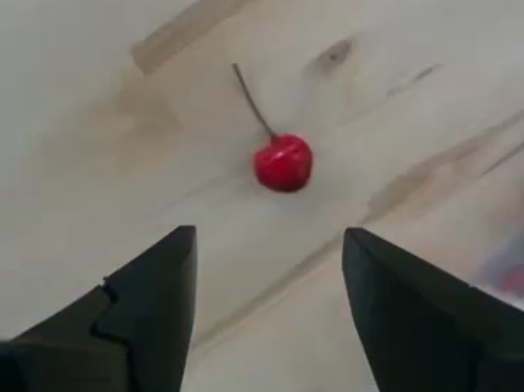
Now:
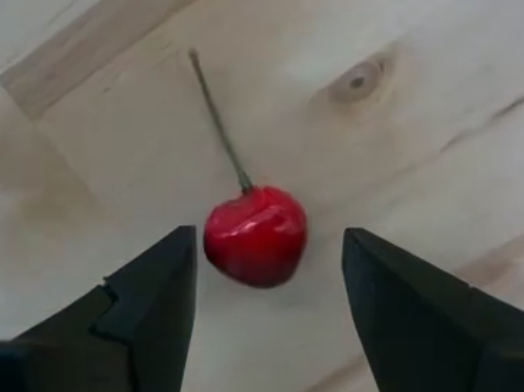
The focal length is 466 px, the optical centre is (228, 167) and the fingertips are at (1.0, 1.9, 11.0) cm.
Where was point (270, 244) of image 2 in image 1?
[290, 167]
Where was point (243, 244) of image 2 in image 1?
[273, 168]
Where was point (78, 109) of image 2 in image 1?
[173, 70]
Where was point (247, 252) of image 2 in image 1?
[276, 172]
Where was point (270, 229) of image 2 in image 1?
[290, 158]
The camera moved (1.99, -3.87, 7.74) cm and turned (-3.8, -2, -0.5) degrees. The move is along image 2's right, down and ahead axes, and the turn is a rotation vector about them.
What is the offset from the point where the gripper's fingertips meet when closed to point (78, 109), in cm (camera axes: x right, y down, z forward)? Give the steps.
Same point in image 1: (173, 70)
Lens distortion: small
Without the rotation = (173, 70) rotated by (3.8, 2, 0.5) degrees = (190, 37)
Disparity in x = 190 − 78 = 112 px
Pixels from centre = 190 − 228 = -38 px
Depth = (focal length × move right − pixels from centre × move ahead) / disparity = (466 × 1.99 − (-38) × 7.74) / 112 = (927.34 − (-294.12)) / 112 = 1221.46 / 112 = 10.9 cm
Right of the camera = (x − centre x) × depth / focal length = (78 − 228) × 10.9 / 466 = -3.5 cm
Down from the camera = (y − centre y) × depth / focal length = (109 − 167) × 10.9 / 466 = -1.4 cm
Offset = (right, down, depth) − fingertips = (-3.5, -1.4, 10.9) − (1.0, 1.9, 11.0) = (-4.5, -3.3, -0.1) cm
Is that point where the fingertips would close? no
